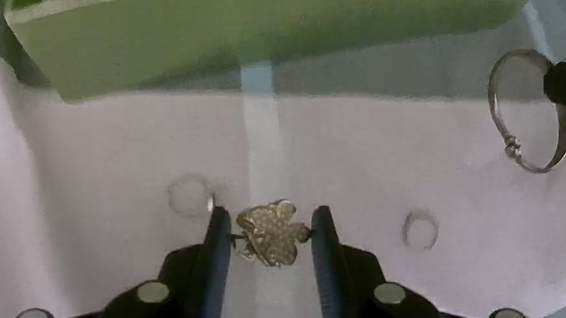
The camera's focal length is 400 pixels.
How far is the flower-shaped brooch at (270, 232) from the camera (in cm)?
12.3
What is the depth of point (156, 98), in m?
0.180
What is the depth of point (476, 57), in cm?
21.9
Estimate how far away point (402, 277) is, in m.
0.166
